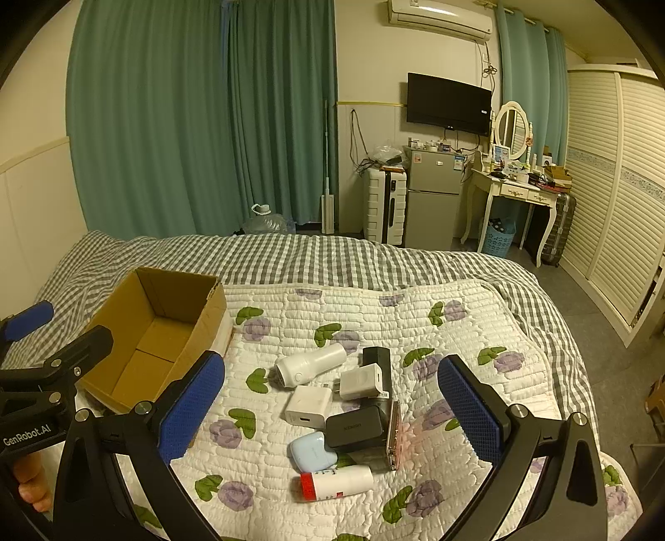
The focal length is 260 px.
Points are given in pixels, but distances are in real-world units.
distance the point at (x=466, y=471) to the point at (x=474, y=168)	2.2 metres
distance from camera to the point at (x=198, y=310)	0.4 metres
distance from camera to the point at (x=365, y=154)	1.9 metres
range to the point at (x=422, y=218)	1.8 metres
